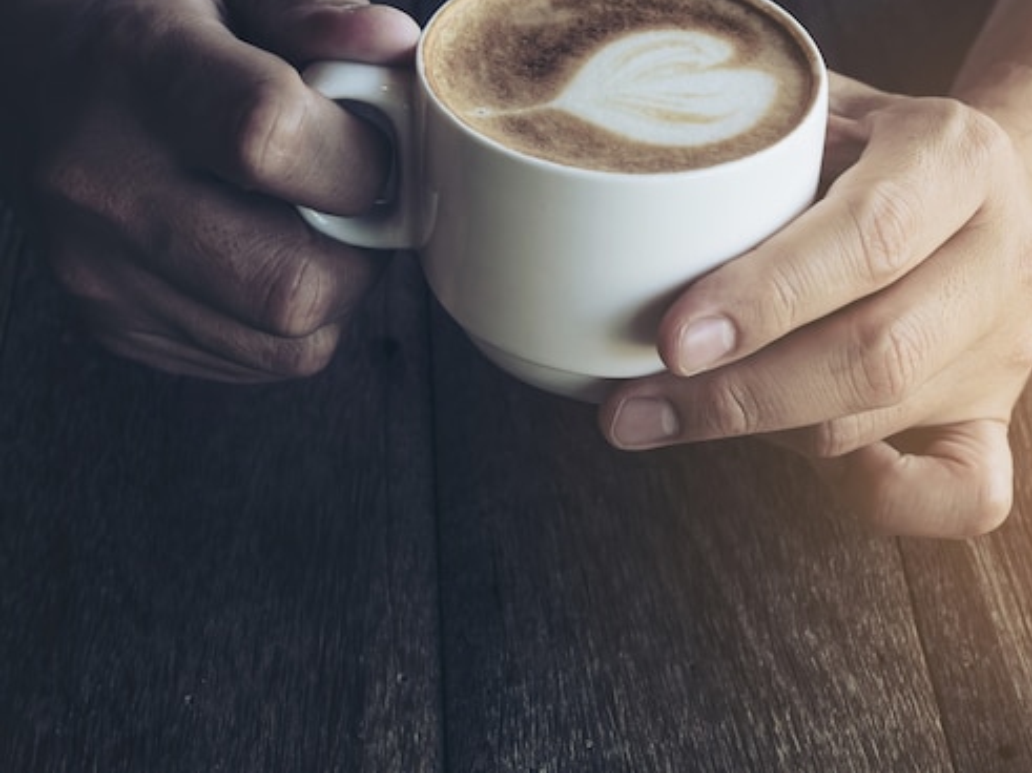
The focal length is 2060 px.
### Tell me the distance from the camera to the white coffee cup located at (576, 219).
43.2 centimeters

